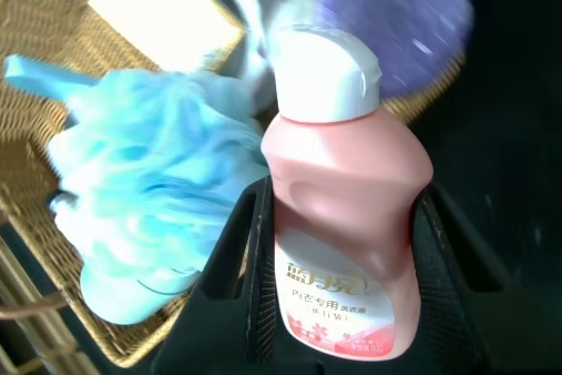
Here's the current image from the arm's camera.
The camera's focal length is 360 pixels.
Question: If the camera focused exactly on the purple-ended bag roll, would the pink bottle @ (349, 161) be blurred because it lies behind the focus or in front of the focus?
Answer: In front of the focus

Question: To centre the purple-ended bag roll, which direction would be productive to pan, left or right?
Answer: Right

